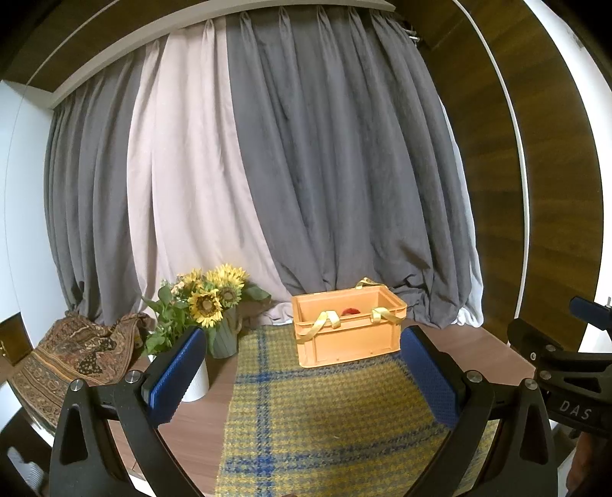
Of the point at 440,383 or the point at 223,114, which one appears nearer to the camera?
the point at 440,383

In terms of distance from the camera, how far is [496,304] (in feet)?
1.736

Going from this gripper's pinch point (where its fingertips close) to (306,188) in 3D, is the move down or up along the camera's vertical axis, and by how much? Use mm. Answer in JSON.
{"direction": "up", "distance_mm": 249}

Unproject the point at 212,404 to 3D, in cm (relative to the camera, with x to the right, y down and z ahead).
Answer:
(-21.1, 33.7, 44.7)

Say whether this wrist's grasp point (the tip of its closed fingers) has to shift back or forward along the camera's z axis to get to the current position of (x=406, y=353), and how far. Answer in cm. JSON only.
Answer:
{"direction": "back", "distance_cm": 3.3}

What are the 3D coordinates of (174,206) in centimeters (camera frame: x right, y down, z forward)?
(-41.0, -17.3, 66.3)

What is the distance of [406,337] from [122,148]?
99.8cm

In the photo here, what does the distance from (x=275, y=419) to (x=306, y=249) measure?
0.496 metres

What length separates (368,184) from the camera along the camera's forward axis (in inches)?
29.04

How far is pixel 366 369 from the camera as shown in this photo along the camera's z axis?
535 millimetres

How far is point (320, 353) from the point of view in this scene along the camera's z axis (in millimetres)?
572

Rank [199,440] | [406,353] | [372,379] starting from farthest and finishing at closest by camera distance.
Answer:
[372,379] > [199,440] > [406,353]

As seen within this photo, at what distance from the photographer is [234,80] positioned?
61.4 cm

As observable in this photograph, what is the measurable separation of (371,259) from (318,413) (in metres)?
0.510

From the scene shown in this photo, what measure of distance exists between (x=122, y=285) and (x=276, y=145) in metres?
0.777

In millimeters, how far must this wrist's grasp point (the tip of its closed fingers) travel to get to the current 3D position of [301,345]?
479

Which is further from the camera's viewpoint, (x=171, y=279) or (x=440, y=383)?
(x=171, y=279)

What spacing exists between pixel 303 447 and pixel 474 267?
70.1 centimetres

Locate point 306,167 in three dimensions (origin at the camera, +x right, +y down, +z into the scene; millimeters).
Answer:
(13, -275, 662)

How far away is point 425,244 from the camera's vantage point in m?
0.663

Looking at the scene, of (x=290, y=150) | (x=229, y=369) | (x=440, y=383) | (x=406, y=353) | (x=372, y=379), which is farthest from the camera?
(x=290, y=150)

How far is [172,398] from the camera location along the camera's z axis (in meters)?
0.066

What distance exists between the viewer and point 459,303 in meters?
0.620

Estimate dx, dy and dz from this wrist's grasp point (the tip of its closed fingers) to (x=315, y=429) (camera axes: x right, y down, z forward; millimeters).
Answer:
(25, 292, 237)

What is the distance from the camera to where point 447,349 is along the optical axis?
1.785 feet

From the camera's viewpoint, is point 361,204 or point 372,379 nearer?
point 372,379

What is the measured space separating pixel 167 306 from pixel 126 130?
0.712m
